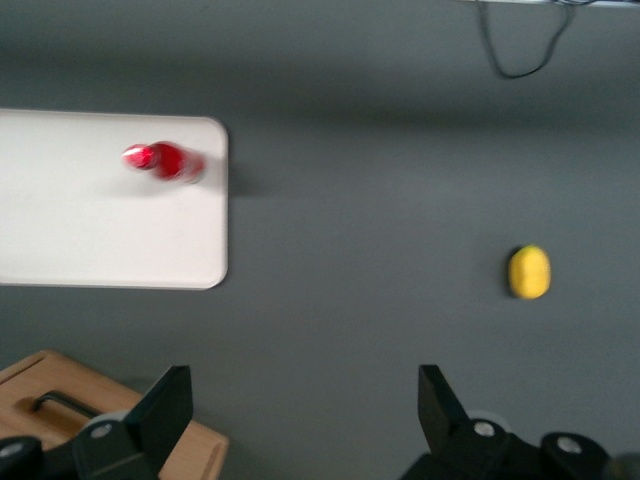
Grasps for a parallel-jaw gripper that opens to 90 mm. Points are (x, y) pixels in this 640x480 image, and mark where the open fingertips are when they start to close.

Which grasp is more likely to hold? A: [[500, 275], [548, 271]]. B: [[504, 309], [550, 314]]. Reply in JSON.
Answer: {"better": "A", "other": "misses"}

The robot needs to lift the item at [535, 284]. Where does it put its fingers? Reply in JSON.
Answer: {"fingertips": [[515, 296], [533, 244]]}

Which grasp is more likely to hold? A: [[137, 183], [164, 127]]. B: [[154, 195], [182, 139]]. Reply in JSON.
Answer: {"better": "A", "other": "slips"}

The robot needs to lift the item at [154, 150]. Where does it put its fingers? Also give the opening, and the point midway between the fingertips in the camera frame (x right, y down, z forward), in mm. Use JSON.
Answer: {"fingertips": [[146, 178], [162, 136]], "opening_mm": 56, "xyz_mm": [-210, -103, 474]}

